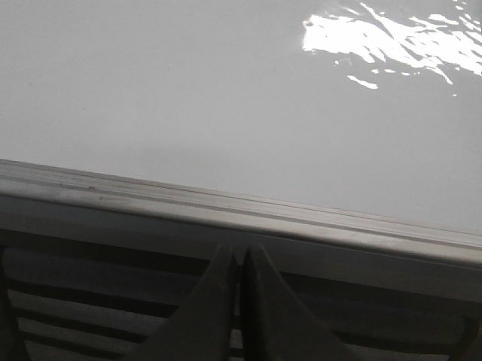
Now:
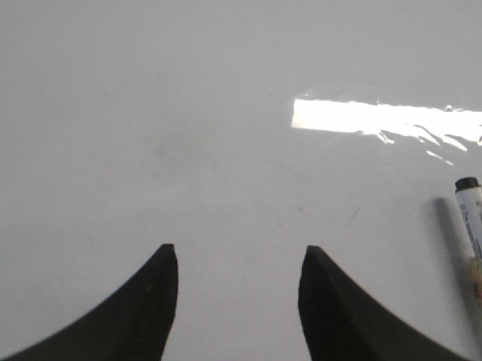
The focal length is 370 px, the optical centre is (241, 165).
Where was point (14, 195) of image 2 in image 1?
out of view
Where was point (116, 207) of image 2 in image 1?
out of view
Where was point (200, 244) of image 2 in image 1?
[230, 27]
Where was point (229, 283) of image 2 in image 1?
[261, 69]
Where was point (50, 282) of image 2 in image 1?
[63, 58]
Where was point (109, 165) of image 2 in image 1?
out of view
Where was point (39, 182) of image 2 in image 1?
out of view
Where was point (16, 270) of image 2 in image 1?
[25, 43]
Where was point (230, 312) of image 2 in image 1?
[262, 98]
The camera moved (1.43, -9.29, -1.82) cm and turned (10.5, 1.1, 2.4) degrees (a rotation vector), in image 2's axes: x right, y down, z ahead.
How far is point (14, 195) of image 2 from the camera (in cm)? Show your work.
Match in image 1: out of view, so can't triangulate
Estimated depth ≈ 25.6 cm
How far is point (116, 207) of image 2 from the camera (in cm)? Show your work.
Match in image 1: out of view, so can't triangulate
Estimated depth ≈ 25.5 cm
